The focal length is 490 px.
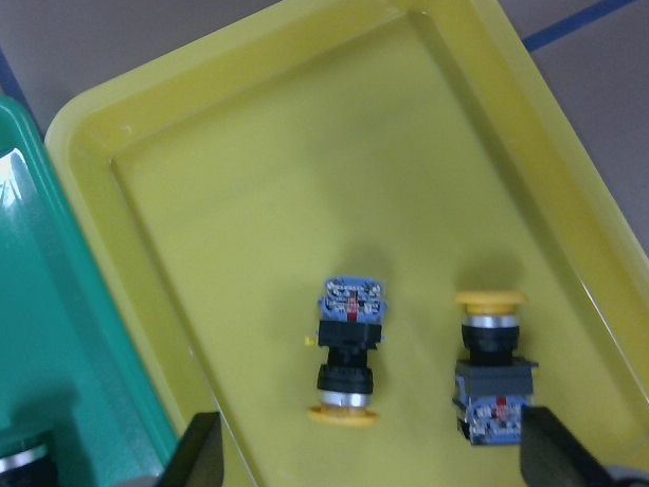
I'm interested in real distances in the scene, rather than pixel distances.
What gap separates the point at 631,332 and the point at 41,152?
0.33 meters

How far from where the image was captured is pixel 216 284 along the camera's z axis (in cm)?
28.2

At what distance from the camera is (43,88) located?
0.30 m

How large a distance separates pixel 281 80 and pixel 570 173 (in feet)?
0.56

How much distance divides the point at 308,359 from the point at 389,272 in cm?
6.7

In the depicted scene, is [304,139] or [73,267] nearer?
[73,267]

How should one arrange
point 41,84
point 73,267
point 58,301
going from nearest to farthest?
point 73,267 < point 58,301 < point 41,84

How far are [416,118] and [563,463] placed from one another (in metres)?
0.22

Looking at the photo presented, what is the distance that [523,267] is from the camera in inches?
11.09

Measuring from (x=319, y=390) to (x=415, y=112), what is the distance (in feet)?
0.55

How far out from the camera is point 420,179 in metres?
0.29

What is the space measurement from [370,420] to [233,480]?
78 mm

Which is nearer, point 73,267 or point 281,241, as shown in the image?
point 73,267

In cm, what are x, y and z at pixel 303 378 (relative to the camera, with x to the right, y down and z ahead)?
(-1.2, 7.6, 27.6)

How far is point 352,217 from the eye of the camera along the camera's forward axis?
0.939 feet

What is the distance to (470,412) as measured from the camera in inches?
9.58

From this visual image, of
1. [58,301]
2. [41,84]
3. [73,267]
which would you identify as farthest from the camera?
[41,84]

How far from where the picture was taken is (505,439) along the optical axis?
239mm

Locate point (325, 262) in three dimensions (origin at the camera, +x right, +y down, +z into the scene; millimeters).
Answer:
(1, 11, 283)

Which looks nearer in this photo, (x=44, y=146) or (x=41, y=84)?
(x=44, y=146)

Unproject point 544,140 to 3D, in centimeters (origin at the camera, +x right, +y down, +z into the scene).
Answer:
(12.0, -5.6, 26.6)

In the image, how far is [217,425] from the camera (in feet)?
0.46

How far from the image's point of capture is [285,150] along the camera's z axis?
29.2 centimetres
